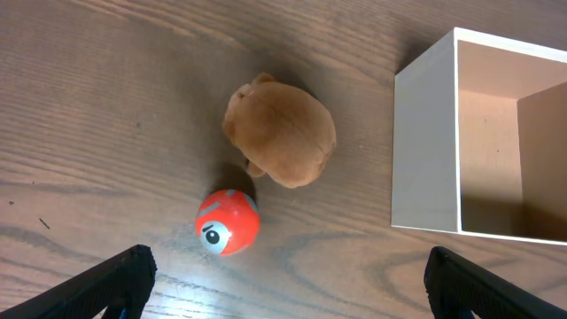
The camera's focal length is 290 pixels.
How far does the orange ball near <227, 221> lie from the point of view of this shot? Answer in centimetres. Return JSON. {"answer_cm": 24.0}
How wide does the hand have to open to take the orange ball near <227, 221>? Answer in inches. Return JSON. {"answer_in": 2.2}
